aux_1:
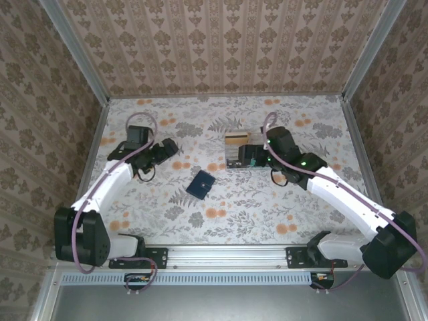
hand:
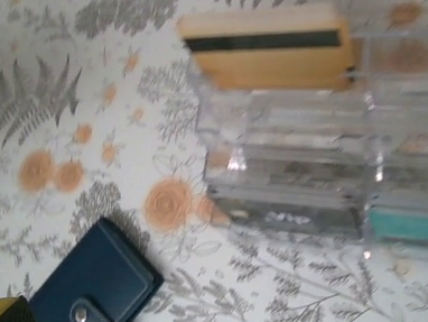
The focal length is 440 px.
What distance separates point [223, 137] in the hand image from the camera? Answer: Around 12.6 inches
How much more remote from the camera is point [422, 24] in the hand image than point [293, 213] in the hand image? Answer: Around 1.7 inches
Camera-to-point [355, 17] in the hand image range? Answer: Around 12.8 inches
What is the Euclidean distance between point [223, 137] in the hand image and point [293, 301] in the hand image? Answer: Around 4.8 inches
